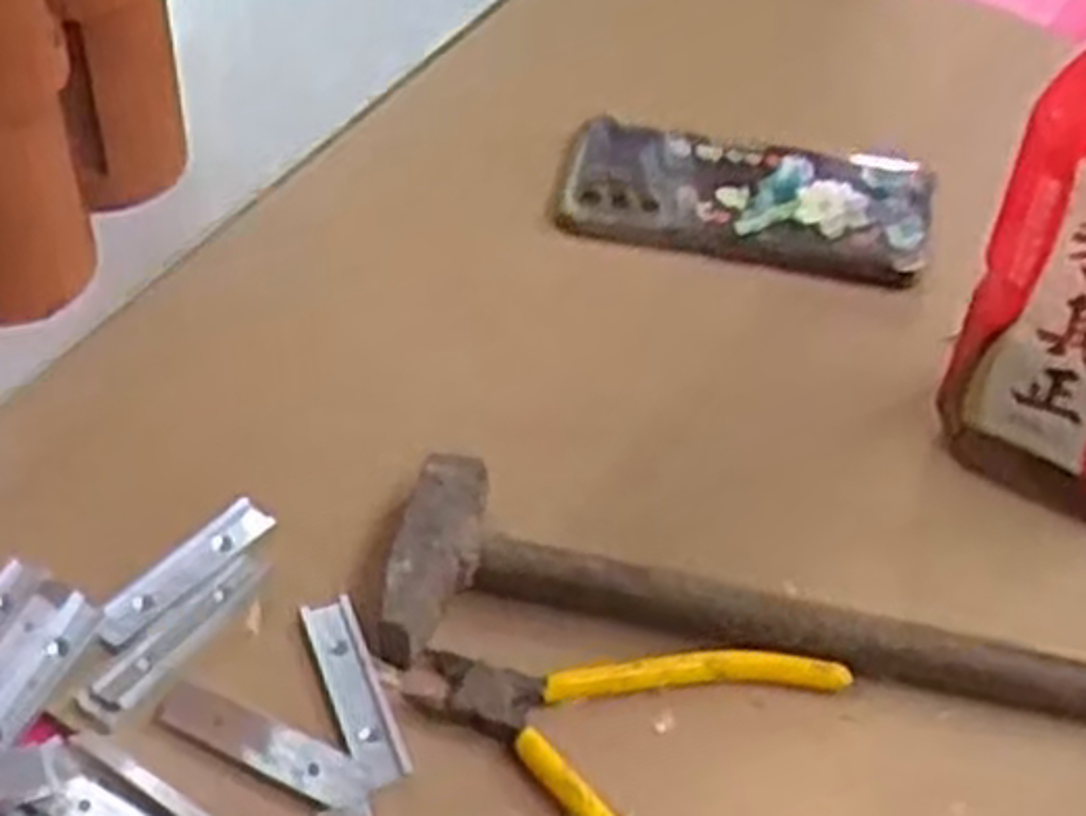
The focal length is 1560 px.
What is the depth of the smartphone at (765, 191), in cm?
71.6
